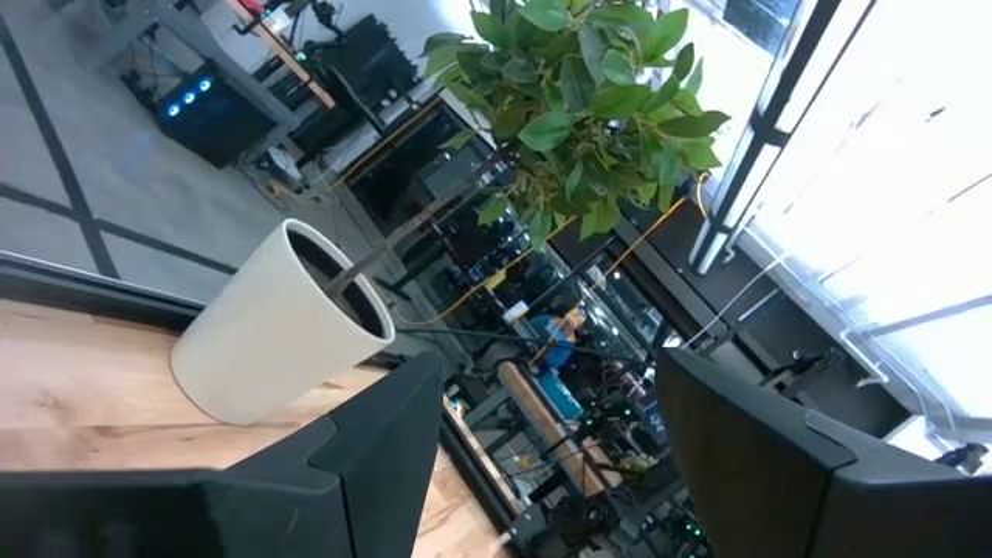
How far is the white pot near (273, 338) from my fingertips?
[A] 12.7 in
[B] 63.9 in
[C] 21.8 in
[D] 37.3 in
A
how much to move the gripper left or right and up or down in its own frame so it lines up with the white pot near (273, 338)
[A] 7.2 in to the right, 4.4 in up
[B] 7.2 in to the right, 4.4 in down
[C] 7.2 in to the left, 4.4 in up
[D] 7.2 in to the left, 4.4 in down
D
